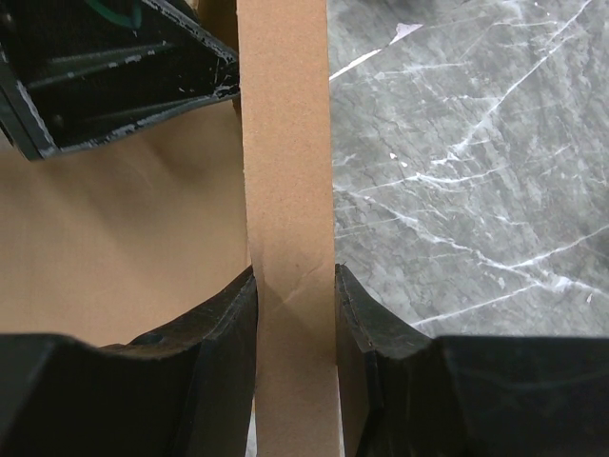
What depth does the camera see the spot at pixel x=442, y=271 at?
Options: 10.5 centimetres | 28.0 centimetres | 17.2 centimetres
28.0 centimetres

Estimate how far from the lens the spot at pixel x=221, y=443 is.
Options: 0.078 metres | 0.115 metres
0.078 metres

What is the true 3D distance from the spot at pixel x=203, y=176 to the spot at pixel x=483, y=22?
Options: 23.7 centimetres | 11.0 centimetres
23.7 centimetres

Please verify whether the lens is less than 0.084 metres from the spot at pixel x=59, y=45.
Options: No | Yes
No

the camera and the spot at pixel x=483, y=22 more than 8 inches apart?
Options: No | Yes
Yes

